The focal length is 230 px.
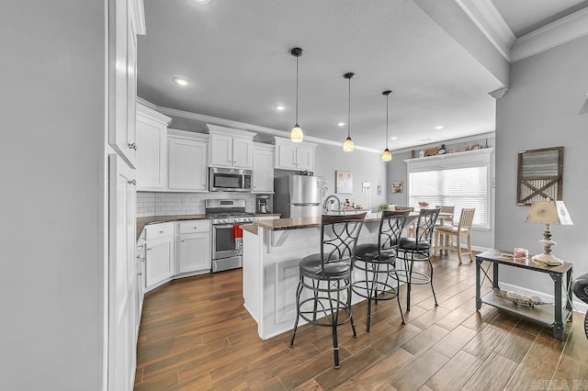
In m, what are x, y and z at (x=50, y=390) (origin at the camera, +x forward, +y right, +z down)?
(0.54, -0.57, 0.45)

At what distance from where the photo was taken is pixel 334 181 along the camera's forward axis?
241 inches

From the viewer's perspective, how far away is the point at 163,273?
3.14 meters

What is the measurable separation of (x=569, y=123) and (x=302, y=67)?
292 centimetres

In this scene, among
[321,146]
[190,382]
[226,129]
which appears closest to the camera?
[190,382]

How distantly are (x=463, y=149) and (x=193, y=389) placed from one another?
6688mm

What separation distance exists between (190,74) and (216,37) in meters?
0.85

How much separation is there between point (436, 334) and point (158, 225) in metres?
3.34

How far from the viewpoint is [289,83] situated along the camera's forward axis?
3.00 metres

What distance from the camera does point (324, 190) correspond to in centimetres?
592

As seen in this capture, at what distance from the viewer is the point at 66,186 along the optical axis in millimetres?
570

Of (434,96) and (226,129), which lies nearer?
(434,96)

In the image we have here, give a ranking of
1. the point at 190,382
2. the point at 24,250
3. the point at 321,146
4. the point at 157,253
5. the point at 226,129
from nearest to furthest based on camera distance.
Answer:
the point at 24,250 < the point at 190,382 < the point at 157,253 < the point at 226,129 < the point at 321,146

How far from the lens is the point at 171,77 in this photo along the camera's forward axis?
9.39 feet

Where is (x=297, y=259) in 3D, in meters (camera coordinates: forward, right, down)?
(2.17, 0.03, 0.60)

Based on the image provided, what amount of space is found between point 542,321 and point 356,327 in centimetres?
166

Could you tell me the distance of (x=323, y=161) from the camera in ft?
19.5

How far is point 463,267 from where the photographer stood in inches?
157

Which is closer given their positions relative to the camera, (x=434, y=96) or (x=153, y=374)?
(x=153, y=374)

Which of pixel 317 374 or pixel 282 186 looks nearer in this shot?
pixel 317 374

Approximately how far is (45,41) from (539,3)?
3.75 metres

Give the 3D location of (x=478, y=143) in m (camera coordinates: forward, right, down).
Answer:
(5.39, 4.30, -1.21)

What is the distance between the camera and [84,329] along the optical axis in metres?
0.61
